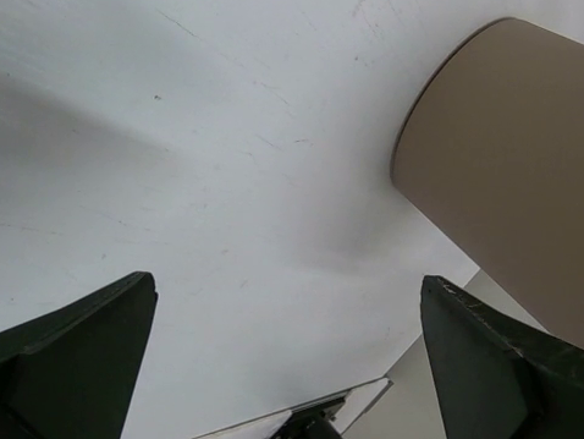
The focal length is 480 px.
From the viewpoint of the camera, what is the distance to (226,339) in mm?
379

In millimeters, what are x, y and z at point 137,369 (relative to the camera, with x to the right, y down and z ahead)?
(-45, 43, 138)

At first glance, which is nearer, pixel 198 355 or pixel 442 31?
pixel 442 31

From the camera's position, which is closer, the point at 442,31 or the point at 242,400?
the point at 442,31

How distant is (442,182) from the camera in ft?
1.053

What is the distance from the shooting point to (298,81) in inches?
9.65

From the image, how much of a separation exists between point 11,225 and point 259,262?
0.172 metres

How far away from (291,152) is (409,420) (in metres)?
0.831

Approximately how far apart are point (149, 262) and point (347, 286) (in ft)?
0.852

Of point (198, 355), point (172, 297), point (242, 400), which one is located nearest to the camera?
point (172, 297)

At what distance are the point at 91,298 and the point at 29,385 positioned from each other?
36 millimetres

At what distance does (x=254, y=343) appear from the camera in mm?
421

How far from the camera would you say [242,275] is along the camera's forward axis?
0.332 m

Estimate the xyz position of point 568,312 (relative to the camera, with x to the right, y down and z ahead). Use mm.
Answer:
(163, 55, 276)

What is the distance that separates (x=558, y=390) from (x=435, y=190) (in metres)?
0.274

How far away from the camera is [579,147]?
253mm

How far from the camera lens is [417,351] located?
961 mm

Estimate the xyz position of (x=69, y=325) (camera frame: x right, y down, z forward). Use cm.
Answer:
(-4.6, 2.2, 9.9)

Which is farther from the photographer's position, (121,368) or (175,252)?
(175,252)

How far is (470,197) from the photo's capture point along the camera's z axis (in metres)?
0.304

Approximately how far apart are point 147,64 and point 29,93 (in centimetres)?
4.3

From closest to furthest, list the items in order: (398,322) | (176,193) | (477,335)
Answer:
(477,335)
(176,193)
(398,322)

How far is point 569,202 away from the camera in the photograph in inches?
10.13
